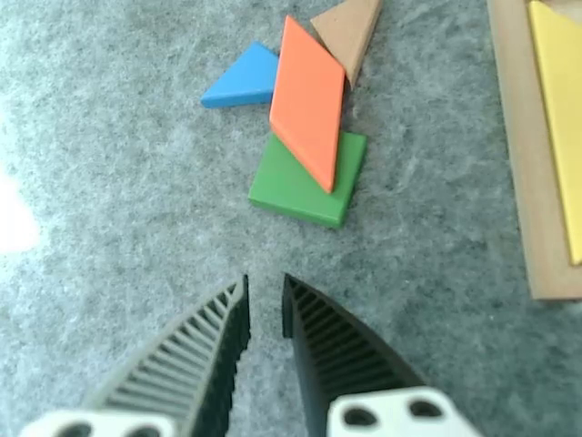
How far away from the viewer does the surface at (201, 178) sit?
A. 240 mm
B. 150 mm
B
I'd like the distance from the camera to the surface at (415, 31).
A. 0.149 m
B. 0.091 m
A
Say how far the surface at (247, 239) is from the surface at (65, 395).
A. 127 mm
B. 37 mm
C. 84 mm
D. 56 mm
C
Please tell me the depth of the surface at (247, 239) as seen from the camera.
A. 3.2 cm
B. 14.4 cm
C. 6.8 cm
B
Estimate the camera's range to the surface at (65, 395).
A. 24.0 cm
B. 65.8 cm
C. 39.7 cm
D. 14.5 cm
D
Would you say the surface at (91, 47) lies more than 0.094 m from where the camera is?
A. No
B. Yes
B
